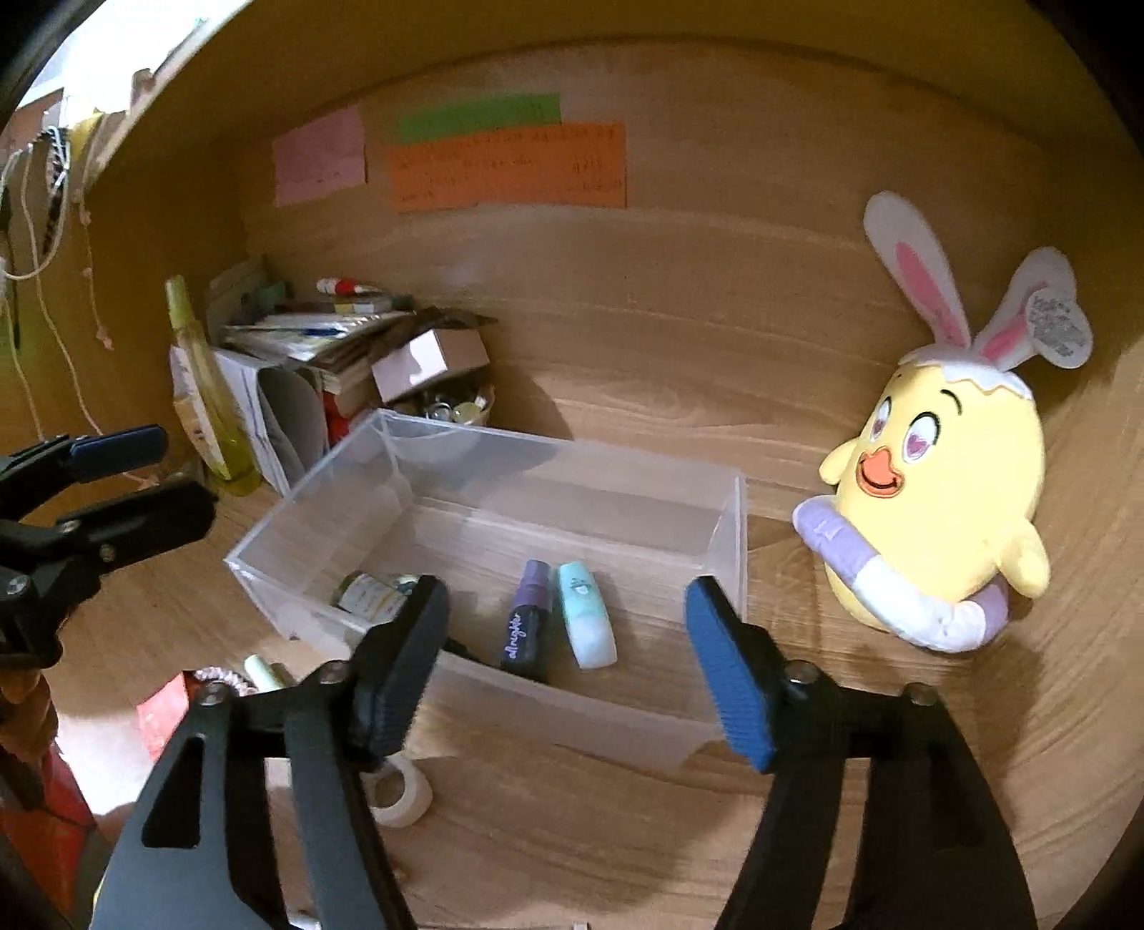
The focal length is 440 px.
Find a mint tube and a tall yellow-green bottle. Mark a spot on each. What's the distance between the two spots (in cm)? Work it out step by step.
Mint tube: at (587, 616), depth: about 24.1 cm
Tall yellow-green bottle: at (208, 401), depth: about 29.8 cm
Offset across the image: about 36.3 cm
Depth offset = 29.8 - 24.1 = 5.7 cm
Total distance = sqrt(offset across the image^2 + depth offset^2) = sqrt(36.3^2 + 5.7^2) = 36.7 cm
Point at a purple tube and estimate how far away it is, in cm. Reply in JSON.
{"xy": [528, 619], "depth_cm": 22.8}
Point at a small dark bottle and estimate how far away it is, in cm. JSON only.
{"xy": [369, 594], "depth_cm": 21.8}
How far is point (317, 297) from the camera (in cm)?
41.0
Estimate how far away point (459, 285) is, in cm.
35.5
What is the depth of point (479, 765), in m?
0.188
